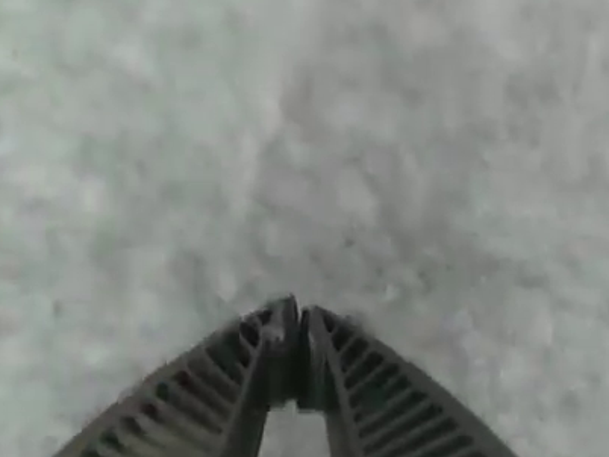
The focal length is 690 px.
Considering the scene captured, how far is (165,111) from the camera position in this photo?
0.156 m

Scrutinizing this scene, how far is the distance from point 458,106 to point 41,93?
9.8cm

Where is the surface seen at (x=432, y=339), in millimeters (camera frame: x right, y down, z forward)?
(29, 26, 159)

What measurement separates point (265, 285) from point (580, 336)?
0.078 metres

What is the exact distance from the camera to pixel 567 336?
0.166m

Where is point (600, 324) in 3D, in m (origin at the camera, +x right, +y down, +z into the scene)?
(0.072, 0.023, 0.168)

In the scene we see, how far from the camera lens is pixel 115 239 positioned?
0.492 ft

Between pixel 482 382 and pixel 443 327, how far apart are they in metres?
0.015

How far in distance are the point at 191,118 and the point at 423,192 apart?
0.058m

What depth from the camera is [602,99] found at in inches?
7.10

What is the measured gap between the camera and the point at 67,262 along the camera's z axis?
14.7cm

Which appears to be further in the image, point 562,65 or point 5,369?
point 562,65

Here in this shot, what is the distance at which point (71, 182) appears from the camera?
15.0 cm

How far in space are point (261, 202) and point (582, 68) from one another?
0.095 m

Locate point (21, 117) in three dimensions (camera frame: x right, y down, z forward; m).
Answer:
(-0.061, -0.024, 0.150)

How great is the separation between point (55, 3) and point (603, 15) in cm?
14.3

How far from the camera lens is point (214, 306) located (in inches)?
5.96

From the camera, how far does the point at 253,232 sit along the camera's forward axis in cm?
15.6

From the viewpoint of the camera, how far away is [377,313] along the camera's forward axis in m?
0.158

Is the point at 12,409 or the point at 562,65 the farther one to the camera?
the point at 562,65
